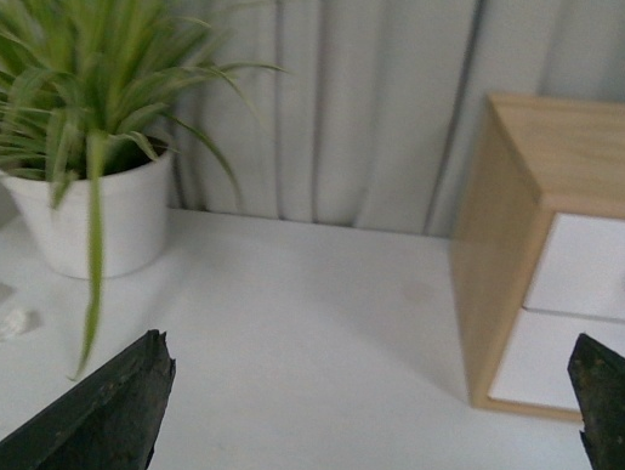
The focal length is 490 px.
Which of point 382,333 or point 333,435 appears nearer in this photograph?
point 333,435

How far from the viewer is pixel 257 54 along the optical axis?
0.557 m

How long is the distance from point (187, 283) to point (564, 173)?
40.3cm

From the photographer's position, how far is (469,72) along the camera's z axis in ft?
1.783

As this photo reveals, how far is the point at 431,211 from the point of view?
25.75 inches

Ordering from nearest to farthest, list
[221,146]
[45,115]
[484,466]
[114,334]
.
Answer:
[484,466]
[45,115]
[114,334]
[221,146]

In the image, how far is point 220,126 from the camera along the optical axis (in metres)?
0.631

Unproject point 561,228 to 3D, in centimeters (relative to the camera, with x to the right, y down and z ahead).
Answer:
(16.5, -0.4, 31.8)

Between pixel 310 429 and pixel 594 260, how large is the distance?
254mm

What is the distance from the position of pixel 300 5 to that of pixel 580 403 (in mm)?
520

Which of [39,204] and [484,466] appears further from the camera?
[39,204]

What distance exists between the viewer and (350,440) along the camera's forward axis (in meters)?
0.392

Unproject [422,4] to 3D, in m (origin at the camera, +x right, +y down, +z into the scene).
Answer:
(0.114, -0.238, 0.509)

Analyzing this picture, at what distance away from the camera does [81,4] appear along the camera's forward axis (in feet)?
1.454

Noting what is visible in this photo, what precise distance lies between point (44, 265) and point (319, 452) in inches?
15.74

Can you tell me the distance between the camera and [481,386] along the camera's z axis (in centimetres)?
40.5

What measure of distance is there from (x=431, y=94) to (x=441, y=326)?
0.262 metres

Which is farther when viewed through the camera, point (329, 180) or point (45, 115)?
point (329, 180)

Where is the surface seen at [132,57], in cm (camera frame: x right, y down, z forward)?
(-17.0, -16.7, 46.6)

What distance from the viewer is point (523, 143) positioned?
1.297 feet

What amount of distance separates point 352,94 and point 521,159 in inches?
10.69

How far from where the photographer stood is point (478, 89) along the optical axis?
1.791 feet

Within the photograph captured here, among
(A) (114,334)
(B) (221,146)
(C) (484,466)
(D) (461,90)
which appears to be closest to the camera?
(C) (484,466)
